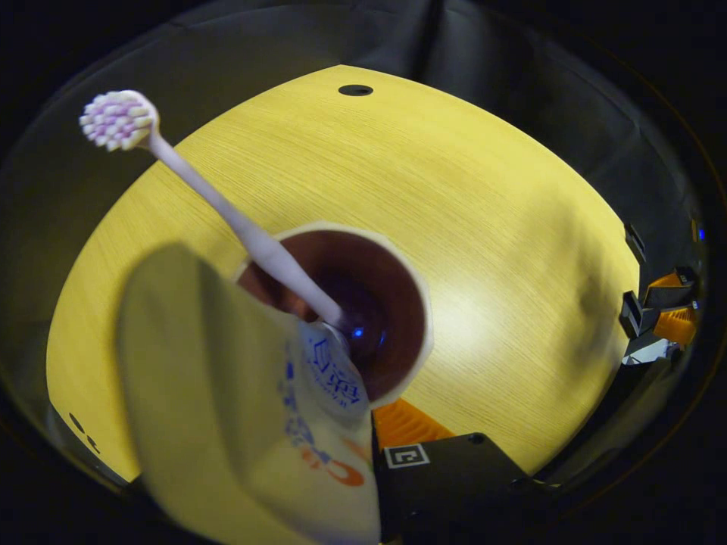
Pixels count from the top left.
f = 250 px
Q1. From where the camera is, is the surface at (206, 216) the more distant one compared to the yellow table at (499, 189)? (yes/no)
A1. no

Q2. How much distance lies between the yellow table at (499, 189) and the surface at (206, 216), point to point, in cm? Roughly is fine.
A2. 32 cm

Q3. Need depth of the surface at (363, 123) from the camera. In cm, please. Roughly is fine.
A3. 25 cm

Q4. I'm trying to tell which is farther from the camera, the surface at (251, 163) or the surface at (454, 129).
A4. the surface at (454, 129)

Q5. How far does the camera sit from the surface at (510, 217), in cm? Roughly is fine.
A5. 23 cm

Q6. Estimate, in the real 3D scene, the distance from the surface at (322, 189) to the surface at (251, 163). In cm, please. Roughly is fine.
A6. 10 cm

